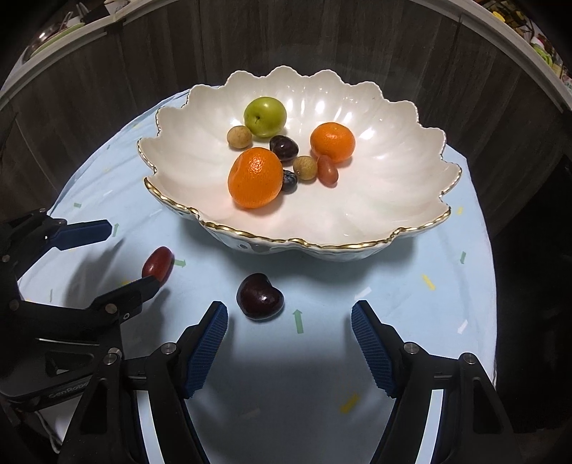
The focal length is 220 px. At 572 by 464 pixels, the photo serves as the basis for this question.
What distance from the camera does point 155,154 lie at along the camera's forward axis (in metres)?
0.145

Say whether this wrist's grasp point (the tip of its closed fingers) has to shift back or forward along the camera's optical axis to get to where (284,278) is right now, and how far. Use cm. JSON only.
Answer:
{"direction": "forward", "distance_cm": 2.7}

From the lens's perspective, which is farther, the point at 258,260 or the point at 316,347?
the point at 258,260

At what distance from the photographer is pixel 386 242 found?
0.097 metres

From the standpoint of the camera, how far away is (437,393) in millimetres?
107

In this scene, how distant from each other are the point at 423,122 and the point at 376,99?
0.289 meters

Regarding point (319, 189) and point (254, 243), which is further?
point (319, 189)

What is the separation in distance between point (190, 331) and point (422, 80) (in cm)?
56.3

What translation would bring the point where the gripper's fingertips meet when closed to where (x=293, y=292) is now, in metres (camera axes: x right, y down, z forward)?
(0.002, -0.005, 0.022)

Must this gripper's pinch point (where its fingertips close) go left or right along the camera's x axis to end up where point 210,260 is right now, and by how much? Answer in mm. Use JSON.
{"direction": "left", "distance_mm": 61}

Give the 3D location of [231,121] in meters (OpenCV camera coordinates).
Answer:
(-0.070, -0.152, 0.233)

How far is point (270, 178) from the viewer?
0.153 m

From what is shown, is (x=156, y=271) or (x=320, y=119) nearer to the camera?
(x=156, y=271)

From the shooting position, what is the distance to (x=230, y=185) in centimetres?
15.8

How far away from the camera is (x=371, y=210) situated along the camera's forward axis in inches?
7.11

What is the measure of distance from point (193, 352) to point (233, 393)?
0.209 ft

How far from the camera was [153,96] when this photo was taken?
53.6 cm

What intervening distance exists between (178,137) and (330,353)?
0.231 metres

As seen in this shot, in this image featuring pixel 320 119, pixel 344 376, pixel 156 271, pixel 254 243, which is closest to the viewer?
pixel 254 243

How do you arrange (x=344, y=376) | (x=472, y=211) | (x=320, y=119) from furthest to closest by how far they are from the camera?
(x=320, y=119) → (x=472, y=211) → (x=344, y=376)

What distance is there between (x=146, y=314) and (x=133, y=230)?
85 millimetres

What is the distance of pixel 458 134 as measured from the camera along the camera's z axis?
364 mm

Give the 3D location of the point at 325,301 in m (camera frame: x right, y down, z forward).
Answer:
(0.025, 0.038, 0.148)

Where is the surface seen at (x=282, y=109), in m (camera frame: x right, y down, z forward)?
(-0.007, -0.148, 0.205)

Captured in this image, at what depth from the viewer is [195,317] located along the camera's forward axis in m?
0.138

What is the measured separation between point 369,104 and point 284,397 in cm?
31.6

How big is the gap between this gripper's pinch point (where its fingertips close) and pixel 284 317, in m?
0.017
